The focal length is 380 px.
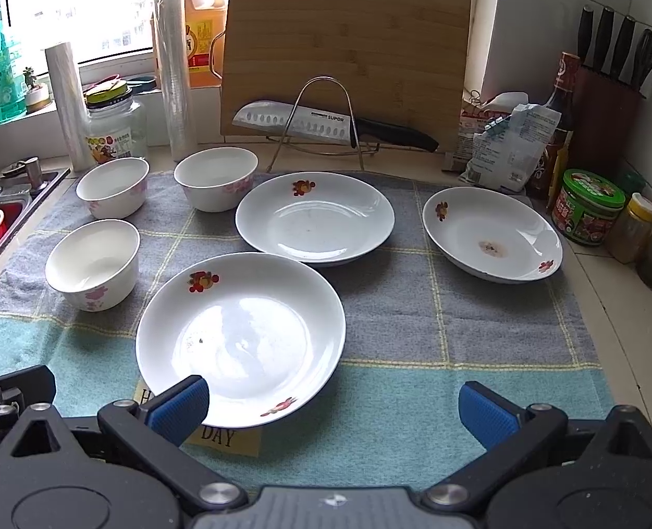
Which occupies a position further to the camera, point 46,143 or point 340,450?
point 46,143

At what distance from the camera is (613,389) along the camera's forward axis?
0.31 m

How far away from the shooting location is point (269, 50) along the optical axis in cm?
50.9

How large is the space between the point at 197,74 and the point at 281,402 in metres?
0.55

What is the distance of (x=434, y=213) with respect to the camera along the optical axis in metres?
0.48

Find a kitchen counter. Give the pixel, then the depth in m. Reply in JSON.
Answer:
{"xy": [630, 366], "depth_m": 0.328}

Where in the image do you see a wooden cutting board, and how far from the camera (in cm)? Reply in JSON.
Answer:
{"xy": [348, 54], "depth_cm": 50.6}

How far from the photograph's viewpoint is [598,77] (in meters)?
0.43

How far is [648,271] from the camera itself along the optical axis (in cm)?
42.6

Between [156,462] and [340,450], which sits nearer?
[156,462]

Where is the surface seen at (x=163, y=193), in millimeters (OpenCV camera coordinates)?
(-236, -105, 530)

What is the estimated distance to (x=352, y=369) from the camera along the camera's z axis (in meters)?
0.33

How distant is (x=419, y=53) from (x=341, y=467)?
1.740 feet

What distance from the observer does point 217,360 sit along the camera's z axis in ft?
1.07

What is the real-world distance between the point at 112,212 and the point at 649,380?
0.70 m

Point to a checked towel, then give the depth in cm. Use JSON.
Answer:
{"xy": [479, 319], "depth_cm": 37.6}

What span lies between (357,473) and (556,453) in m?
0.22

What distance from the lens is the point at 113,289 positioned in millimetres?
345

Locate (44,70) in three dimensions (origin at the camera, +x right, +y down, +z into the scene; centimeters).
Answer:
(-63.8, -45.7, 63.3)

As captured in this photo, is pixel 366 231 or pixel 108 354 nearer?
pixel 108 354
